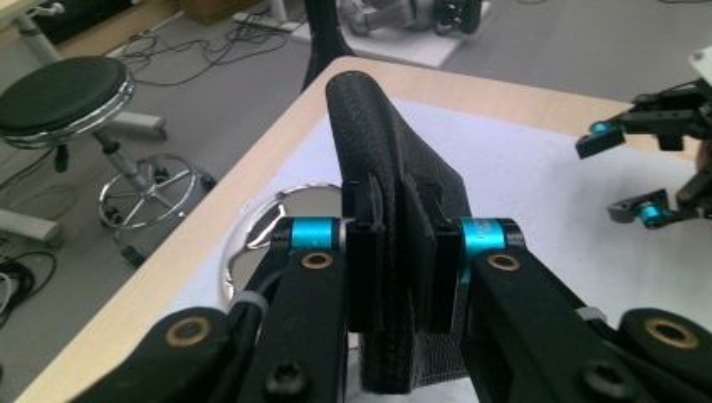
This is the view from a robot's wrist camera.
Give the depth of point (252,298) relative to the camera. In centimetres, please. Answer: About 7.1 centimetres.
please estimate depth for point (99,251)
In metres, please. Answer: Looks like 1.208 metres.
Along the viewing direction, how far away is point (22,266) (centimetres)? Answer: It's about 118.3 centimetres away.
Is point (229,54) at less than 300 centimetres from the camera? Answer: Yes
